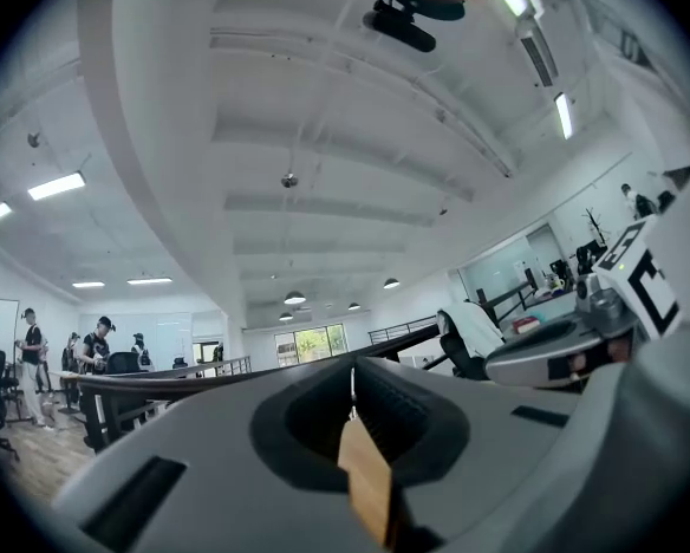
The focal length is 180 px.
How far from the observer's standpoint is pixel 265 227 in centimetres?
344.6

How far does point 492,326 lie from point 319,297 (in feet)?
18.186

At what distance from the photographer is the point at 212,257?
8.058ft

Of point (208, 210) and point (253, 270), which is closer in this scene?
point (208, 210)

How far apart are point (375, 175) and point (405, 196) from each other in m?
1.053

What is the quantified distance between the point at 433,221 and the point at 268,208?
169.86 inches

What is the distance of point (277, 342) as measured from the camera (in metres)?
5.280

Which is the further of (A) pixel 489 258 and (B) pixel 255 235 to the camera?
(A) pixel 489 258

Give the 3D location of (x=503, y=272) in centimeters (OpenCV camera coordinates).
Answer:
(434.8, -7.5, 390.2)

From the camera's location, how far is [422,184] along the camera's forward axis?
3235mm

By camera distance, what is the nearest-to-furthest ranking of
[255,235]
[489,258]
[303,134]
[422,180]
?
[303,134]
[422,180]
[255,235]
[489,258]

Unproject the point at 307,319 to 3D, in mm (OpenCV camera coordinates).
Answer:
(-1225, 1426, 5734)

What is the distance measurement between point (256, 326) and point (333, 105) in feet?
19.125

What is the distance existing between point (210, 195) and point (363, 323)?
5.429 meters

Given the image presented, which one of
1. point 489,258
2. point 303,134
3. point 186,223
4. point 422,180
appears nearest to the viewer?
point 186,223

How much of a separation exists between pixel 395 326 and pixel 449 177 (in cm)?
448.5

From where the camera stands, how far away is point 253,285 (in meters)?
4.834

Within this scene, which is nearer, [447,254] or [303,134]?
[303,134]

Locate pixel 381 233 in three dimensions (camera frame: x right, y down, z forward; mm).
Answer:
(978, -1173, 4686)

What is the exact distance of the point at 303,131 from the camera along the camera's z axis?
1.928 metres

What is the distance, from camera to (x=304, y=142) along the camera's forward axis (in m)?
2.044

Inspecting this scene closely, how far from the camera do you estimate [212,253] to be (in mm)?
2441

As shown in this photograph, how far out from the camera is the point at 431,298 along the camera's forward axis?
537.5 centimetres
